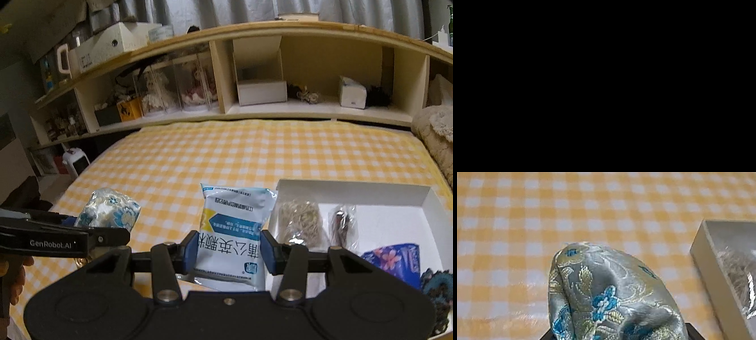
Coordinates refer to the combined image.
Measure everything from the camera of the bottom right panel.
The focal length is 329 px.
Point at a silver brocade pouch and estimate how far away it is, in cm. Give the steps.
Pixel: (618, 336)
Edge pixels: (553, 334), (685, 328)
Apparent span = √((685 - 553)² + (334 - 328)²) = 132 px
Real span ≈ 5.2 cm
Distance from the camera = focal length · real span / apparent span = 329 · 5.2 / 132 = 13.0 cm
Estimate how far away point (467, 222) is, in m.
0.364
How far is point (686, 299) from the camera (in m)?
0.371
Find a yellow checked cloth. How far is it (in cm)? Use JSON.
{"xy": [492, 214], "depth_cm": 38.2}
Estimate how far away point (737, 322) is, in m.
0.313
